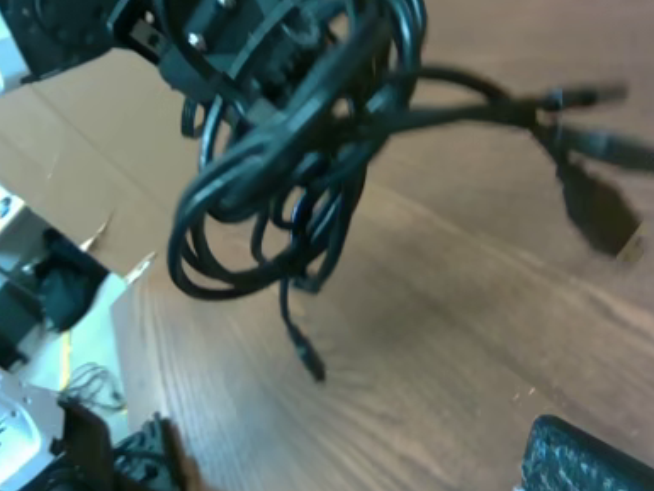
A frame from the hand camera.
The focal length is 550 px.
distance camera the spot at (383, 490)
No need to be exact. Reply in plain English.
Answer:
The estimated depth of the spot at (383, 490) from the camera is 40 centimeters.
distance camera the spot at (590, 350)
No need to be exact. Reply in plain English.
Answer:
The estimated depth of the spot at (590, 350) from the camera is 38 centimeters.
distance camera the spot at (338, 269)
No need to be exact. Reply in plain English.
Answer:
The estimated depth of the spot at (338, 269) from the camera is 60 centimeters.
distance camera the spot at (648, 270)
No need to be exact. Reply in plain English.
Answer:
The estimated depth of the spot at (648, 270) from the camera is 39 centimeters.
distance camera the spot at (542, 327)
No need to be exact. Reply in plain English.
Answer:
The estimated depth of the spot at (542, 327) from the camera is 41 centimeters.
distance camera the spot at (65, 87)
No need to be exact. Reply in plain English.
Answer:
The estimated depth of the spot at (65, 87) from the camera is 82 centimeters.
